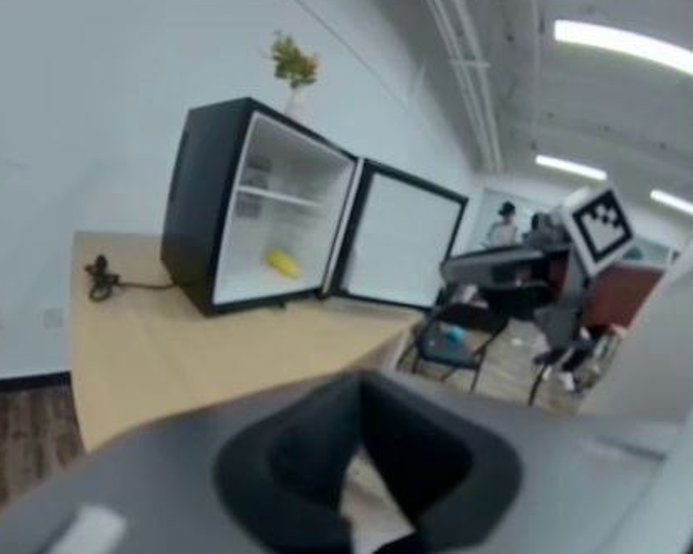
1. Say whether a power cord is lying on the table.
Yes, a black power cord is lying on the table.
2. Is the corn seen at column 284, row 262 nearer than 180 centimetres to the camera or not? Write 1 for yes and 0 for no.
1
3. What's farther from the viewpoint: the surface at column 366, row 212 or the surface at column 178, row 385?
The surface at column 366, row 212.
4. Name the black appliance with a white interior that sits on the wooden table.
a mini fridge
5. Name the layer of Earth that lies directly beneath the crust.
the mantle
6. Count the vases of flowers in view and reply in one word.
One
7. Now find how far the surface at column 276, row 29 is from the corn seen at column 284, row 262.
About 124.0 centimetres.
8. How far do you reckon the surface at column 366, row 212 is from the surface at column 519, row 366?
About 271.5 centimetres.
